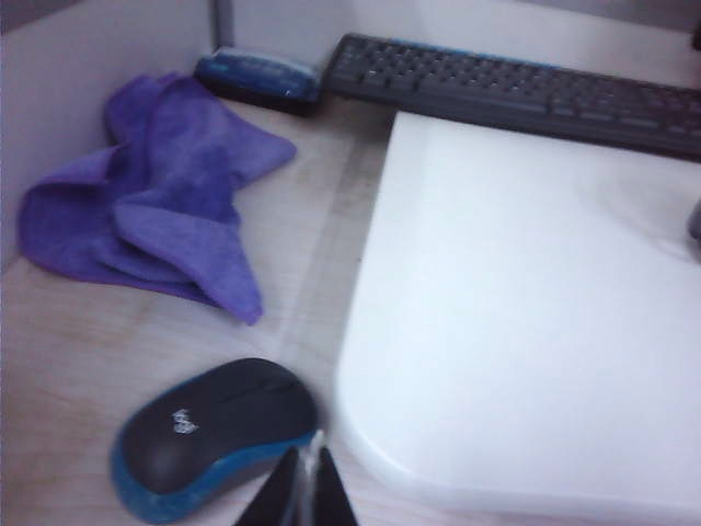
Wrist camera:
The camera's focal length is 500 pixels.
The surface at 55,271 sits 31.6 cm from the camera.
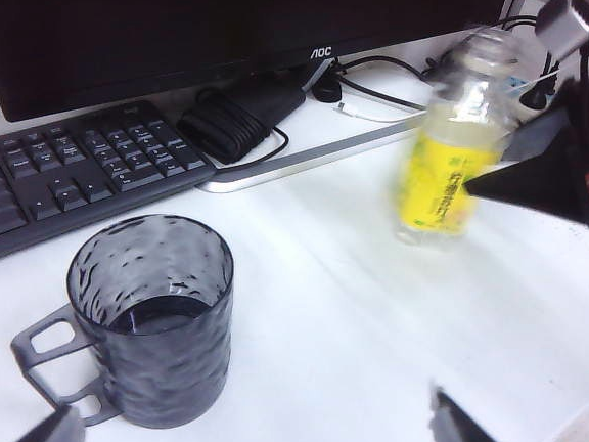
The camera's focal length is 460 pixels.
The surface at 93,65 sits 33.8 cm from the camera.
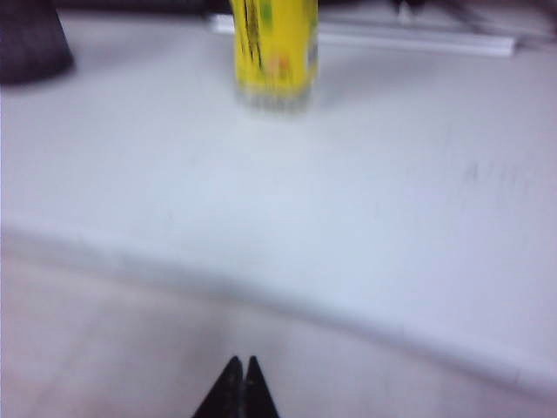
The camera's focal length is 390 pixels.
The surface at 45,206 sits 22.1 cm from the camera.
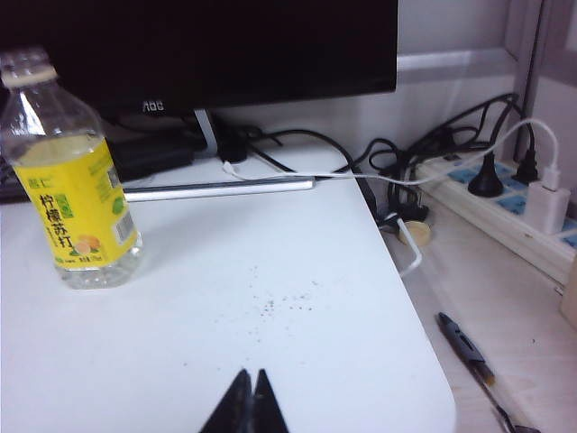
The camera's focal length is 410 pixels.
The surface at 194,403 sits 22.0 cm from the camera.
